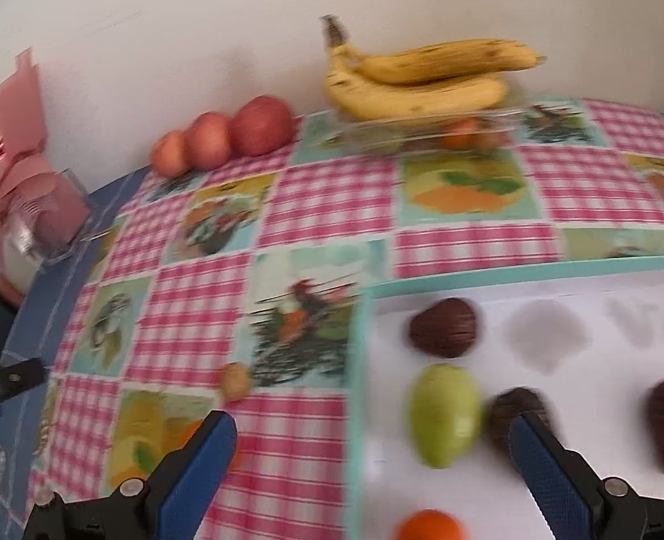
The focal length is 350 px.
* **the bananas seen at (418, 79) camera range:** 28.8 centimeters
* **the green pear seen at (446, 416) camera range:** 14.1 centimeters
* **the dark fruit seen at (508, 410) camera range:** 13.5 centimeters
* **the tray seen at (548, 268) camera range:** 17.8 centimeters
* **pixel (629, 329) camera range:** 15.8 centimeters
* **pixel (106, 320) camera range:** 32.2 centimeters
